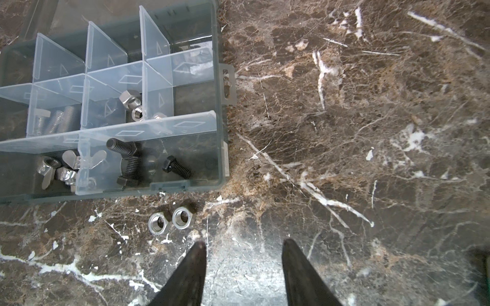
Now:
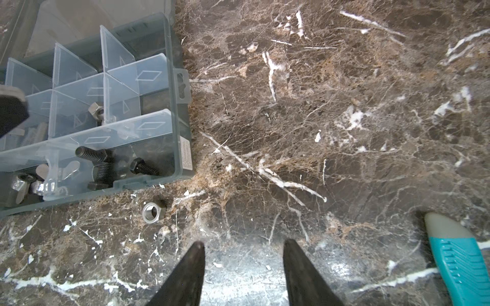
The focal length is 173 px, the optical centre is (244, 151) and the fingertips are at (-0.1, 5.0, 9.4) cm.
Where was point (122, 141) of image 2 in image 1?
[154, 135]
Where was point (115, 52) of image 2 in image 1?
[153, 37]
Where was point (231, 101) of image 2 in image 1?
[273, 104]
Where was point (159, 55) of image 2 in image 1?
[205, 47]
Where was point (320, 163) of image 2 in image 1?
[370, 183]
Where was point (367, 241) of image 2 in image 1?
[415, 274]
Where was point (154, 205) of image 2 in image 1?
[185, 209]
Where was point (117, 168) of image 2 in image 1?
[147, 163]
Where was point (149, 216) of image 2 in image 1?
[180, 221]
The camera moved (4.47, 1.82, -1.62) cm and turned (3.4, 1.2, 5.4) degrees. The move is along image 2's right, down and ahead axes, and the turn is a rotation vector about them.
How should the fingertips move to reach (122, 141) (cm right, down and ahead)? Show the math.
Same point in image 1: (154, 135)
Lens distortion: small
With the camera's turn undone = (154, 135) rotated by (-3.4, -1.2, -5.4) degrees = (149, 154)
Disparity in x = 149 - 122 = 27 px
Pixels from centre = 149 - 244 = -95 px
Depth = (focal length · move right - pixels from centre · move ahead) / disparity = (173 · 4.47 - (-95) · (-1.62)) / 27 = (773.31 - 153.9) / 27 = 619.41 / 27 = 22.9 cm
Right of the camera = (x - centre x) · depth / focal length = (122 - 244) · 22.9 / 173 = -16.1 cm
Down from the camera = (y - centre y) · depth / focal length = (141 - 151) · 22.9 / 173 = -1.3 cm
Offset = (right, down, depth) - fingertips = (-16.1, -1.3, 22.9) - (-0.1, 5.0, 9.4) = (-16.0, -6.3, 13.5) cm
Would the fingertips close on that exact spot? no
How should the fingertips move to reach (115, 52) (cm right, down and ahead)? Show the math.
Same point in image 1: (153, 37)
Lens distortion: small
With the camera's turn undone = (153, 37) rotated by (-3.4, -1.2, -5.4) degrees = (142, 59)
Disparity in x = 142 - 115 = 27 px
Pixels from centre = 142 - 244 = -102 px
Depth = (focal length · move right - pixels from centre · move ahead) / disparity = (173 · 4.47 - (-102) · (-1.62)) / 27 = (773.31 - 165.24) / 27 = 608.07 / 27 = 22.5 cm
Right of the camera ≈ -16.9 cm
Down from the camera ≈ -12.2 cm
Offset = (right, down, depth) - fingertips = (-16.9, -12.2, 22.5) - (-0.1, 5.0, 9.4) = (-16.8, -17.2, 13.1) cm
Would the fingertips close on that exact spot? no
